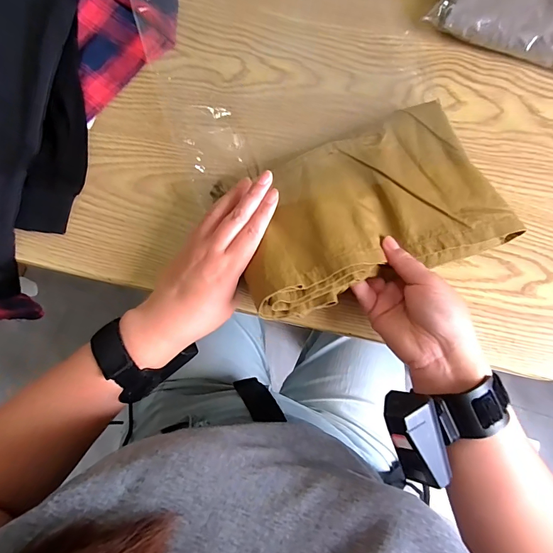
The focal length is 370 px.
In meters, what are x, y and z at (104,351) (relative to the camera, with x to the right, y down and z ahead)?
(-0.136, 0.059, 0.291)

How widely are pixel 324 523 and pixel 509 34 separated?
1.666 ft

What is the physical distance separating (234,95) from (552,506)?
1.534 ft

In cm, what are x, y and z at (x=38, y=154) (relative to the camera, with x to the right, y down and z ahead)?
(-24.2, -12.4, 37.6)

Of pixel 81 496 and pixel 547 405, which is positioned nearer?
pixel 81 496

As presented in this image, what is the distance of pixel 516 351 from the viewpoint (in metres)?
0.357

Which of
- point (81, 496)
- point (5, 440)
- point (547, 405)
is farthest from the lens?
point (547, 405)

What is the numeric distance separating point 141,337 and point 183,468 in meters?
0.122

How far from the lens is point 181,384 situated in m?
0.525

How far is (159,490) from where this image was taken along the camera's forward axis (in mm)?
199

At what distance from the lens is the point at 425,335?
0.938 feet

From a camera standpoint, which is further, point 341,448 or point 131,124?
point 131,124

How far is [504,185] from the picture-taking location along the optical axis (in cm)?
39.9

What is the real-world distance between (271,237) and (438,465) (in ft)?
0.696

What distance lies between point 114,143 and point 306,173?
22.0 cm

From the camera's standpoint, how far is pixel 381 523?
211 millimetres

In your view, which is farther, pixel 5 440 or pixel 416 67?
pixel 416 67

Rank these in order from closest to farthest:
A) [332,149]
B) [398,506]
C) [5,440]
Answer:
[398,506] < [5,440] < [332,149]

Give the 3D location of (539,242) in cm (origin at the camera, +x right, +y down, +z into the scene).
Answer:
(27.4, -3.5, 38.5)

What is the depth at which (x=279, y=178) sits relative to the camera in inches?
13.48

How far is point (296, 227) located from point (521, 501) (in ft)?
0.871

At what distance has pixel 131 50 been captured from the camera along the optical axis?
41.9 centimetres

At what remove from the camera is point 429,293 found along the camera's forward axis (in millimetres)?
289
